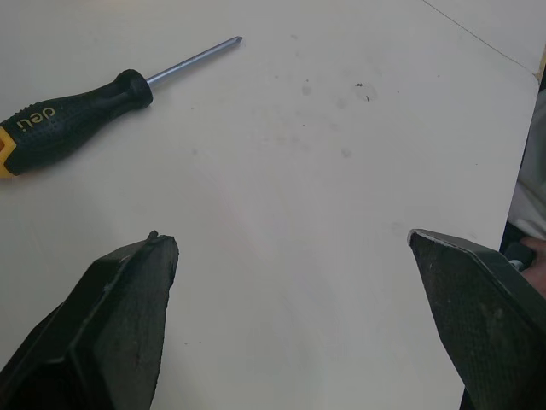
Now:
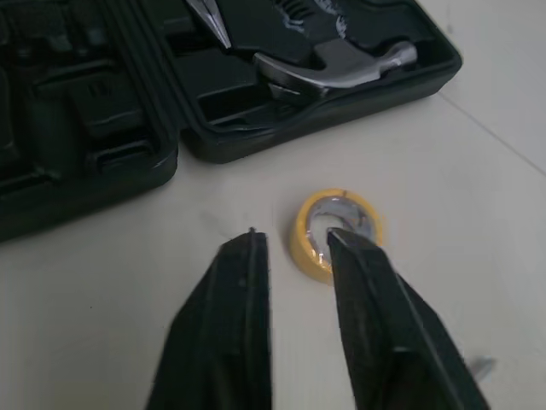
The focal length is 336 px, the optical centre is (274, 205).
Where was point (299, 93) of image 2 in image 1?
out of view
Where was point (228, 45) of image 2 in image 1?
out of view
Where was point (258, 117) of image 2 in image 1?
out of view
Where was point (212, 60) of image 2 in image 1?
out of view
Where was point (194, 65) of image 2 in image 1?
out of view
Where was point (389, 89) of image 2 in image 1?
out of view
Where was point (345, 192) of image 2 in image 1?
out of view
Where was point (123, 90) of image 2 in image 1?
out of view
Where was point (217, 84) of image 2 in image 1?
out of view
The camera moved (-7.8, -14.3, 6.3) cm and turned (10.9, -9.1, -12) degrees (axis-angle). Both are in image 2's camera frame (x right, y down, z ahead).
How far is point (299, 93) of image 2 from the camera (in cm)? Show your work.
In image 1: out of view, so can't triangulate
Depth ~ 19.5 cm
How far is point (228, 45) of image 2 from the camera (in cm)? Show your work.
In image 1: out of view, so can't triangulate
Depth ~ 19.4 cm
